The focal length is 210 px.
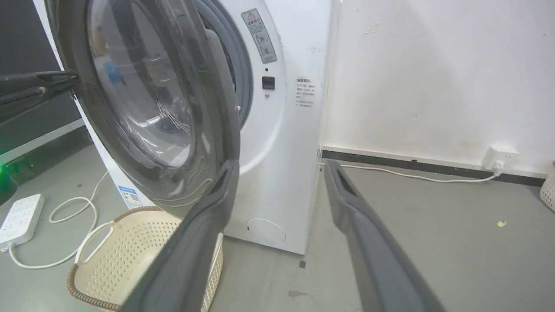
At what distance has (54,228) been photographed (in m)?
0.694

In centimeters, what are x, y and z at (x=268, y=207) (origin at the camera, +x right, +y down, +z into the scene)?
(-1.9, 12.7, 51.5)

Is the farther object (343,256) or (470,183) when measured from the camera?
(470,183)

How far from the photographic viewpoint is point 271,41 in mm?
333

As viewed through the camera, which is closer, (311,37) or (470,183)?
(311,37)

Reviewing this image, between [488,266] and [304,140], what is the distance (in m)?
0.663

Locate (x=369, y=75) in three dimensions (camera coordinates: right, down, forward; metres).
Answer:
(0.346, -0.296, 0.780)

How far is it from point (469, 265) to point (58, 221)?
1329 mm

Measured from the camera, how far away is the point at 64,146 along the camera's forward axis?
1.192 metres

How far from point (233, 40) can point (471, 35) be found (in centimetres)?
77.6

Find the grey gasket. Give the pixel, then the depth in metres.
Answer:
[244, 82], 0.379 metres

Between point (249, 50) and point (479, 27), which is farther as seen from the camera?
point (479, 27)

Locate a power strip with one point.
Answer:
[20,212]

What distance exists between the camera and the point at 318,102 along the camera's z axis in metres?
0.345

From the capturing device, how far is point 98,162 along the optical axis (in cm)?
103.7

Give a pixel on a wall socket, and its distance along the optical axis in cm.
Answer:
(500, 158), 77.5 cm

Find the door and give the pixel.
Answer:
(143, 95)

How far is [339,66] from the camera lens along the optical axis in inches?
31.11

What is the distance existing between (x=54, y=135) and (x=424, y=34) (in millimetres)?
1599

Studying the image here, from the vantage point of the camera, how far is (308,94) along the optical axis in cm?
34.2

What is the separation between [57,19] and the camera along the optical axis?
1.207 ft
